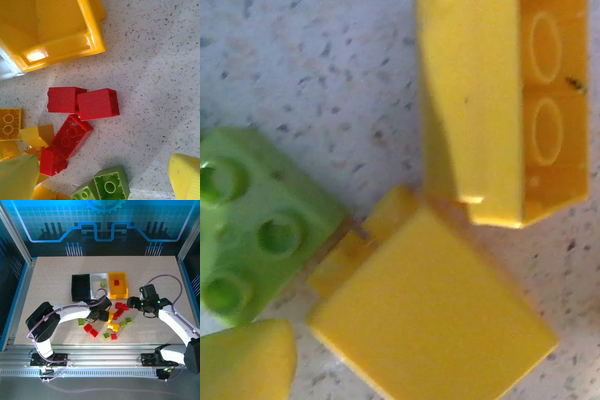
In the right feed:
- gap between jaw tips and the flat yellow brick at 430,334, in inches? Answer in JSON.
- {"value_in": 0.7}
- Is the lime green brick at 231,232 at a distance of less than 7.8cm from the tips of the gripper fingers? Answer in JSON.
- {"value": true}
